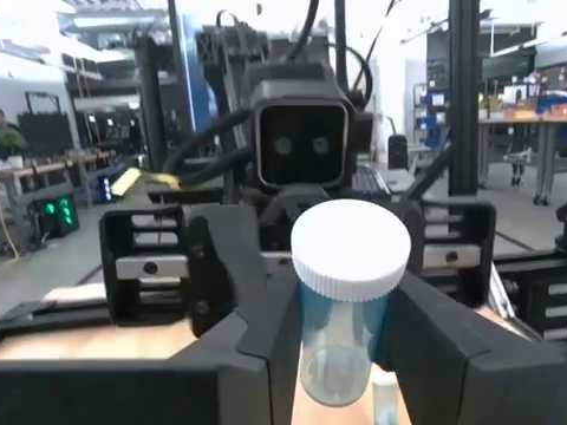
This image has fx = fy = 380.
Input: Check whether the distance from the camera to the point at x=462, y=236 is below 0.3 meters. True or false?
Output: true
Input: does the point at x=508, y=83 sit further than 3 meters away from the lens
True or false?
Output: true
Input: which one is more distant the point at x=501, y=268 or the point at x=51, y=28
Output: the point at x=51, y=28
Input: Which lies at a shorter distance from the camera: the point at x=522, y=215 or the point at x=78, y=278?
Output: the point at x=78, y=278
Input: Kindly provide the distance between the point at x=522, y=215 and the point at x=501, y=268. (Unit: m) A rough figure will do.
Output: 3.9 meters
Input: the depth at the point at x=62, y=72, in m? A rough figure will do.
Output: 5.3 meters
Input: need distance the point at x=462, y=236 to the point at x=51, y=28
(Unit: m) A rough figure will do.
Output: 6.3 meters
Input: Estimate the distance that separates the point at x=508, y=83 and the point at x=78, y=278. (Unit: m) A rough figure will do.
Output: 5.7 meters
